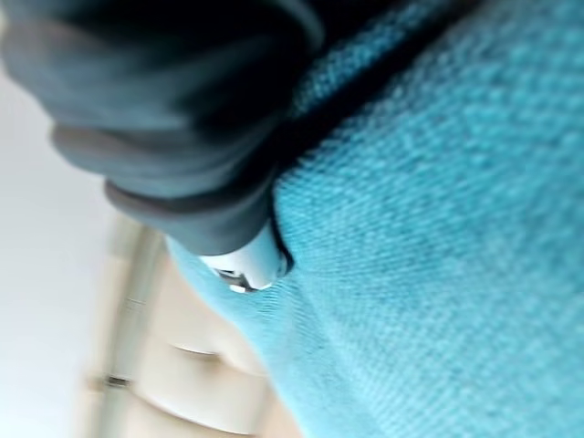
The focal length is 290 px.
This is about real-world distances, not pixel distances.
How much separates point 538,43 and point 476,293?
0.051m

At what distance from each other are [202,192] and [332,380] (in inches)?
4.00

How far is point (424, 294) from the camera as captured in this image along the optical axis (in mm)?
79

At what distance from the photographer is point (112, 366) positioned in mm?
828

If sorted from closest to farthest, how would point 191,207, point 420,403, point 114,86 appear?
point 114,86 → point 191,207 → point 420,403

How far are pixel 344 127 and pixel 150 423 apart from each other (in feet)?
3.430

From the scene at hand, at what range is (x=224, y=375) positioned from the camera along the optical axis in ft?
2.689

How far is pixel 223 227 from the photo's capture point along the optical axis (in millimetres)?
81

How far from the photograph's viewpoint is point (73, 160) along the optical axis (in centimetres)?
7.0

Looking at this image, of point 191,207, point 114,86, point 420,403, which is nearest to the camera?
point 114,86

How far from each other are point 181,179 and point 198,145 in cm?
1.1

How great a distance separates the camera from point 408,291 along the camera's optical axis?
0.270 ft

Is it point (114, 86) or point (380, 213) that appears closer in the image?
point (114, 86)

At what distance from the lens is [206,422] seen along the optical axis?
846 millimetres

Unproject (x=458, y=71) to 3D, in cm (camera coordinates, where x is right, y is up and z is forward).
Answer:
(3.2, 2.9, 5.2)

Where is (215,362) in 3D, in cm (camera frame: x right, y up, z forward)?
(-17.6, -36.3, 81.1)

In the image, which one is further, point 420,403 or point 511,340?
point 420,403

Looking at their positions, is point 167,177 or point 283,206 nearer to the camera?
point 167,177

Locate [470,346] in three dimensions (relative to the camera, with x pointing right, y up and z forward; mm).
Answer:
(50, -30, 76)

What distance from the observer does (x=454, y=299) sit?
2.93 inches

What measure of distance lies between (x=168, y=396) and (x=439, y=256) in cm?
95.4

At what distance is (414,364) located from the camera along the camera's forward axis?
91 millimetres

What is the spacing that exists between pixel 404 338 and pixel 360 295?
19mm
